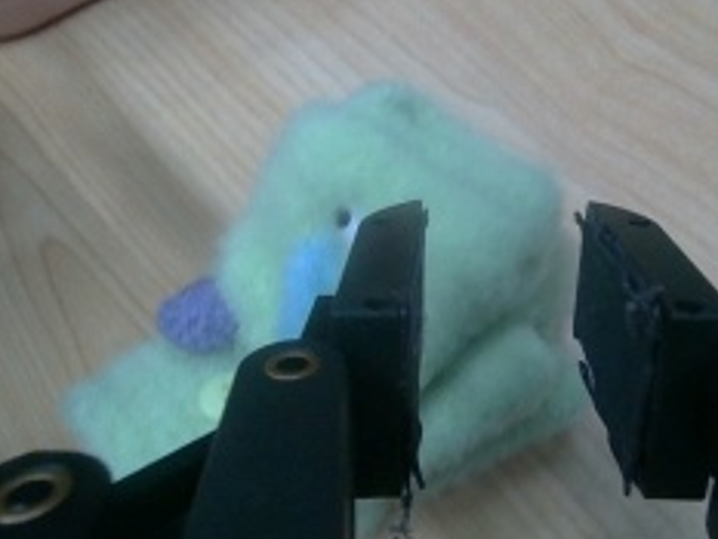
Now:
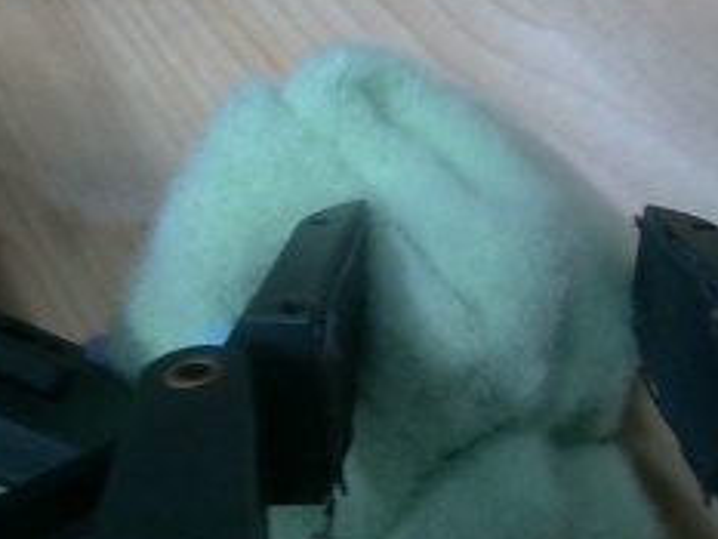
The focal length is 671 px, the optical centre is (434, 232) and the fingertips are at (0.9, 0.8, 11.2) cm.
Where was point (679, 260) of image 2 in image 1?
[609, 255]
